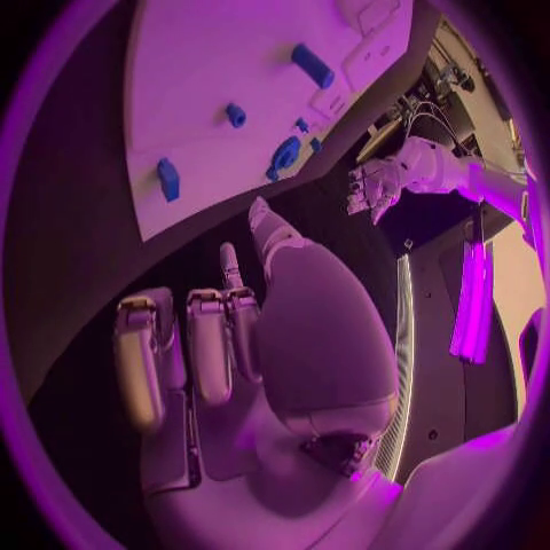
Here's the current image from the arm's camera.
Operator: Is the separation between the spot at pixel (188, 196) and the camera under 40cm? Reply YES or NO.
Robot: YES
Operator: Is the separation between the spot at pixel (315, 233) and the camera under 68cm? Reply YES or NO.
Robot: NO
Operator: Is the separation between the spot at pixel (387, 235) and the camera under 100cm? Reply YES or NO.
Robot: NO
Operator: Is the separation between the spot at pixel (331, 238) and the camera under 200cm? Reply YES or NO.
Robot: YES
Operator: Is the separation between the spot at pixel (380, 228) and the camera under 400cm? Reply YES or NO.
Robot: YES
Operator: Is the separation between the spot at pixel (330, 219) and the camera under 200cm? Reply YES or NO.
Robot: YES
